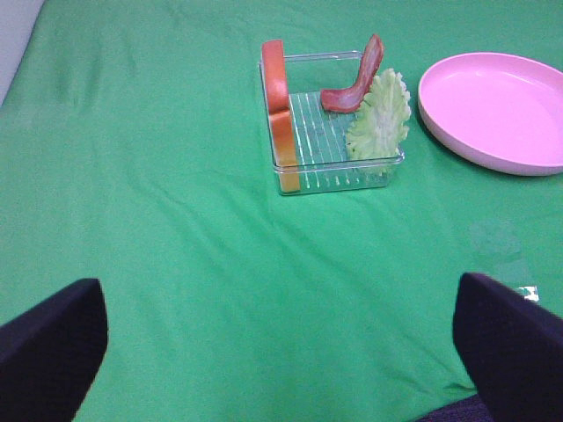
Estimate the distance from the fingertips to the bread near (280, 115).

approx. 11.3 in

